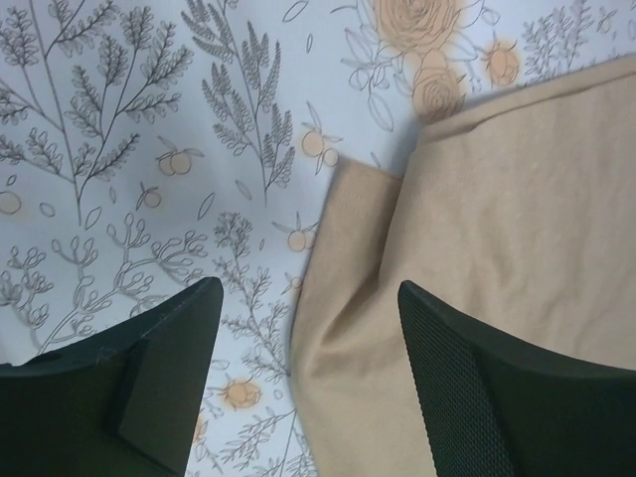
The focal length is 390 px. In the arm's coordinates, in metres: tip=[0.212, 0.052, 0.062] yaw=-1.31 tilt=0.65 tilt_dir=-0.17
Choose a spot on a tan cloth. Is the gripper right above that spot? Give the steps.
Tan cloth: pixel (511, 219)
Where the gripper would land: (278, 250)
Error right in the image ≈ 0.139 m
Error up in the image ≈ 0.008 m
Image right, in the arm's axes = (cos(yaw), sin(yaw)) = (cos(-1.31), sin(-1.31)) = (0.258, -0.966)
Image up, in the arm's axes = (-sin(yaw), cos(yaw)) = (0.966, 0.258)
Move = error right × image right + error up × image up = 0.139 × (0.258, -0.966) + 0.008 × (0.966, 0.258) = (0.044, -0.132) m
New position = tip + move = (0.212, 0.052) + (0.044, -0.132) = (0.256, -0.080) m
Length of the move = √(0.044² + (-0.132)²) = 0.139 m
Lined up (within 0.02 m)? 0.139 ≥ 0.02, so no
